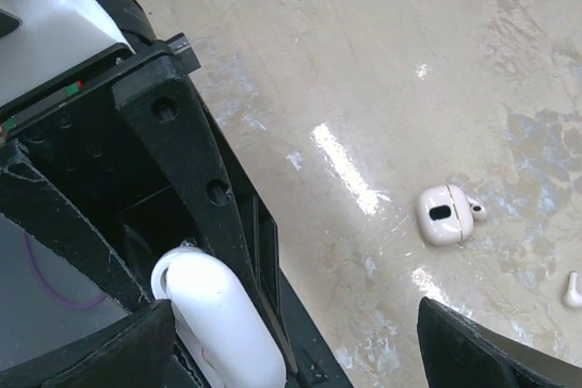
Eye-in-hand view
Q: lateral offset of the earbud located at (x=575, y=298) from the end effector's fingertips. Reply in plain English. With respect to the gripper tips, the lateral displacement of the earbud located at (x=575, y=298) is 23.3 cm right.
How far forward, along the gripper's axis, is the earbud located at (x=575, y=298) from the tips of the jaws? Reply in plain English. The approach depth from the fingertips to the earbud located at (x=575, y=298) is about 11.6 cm.
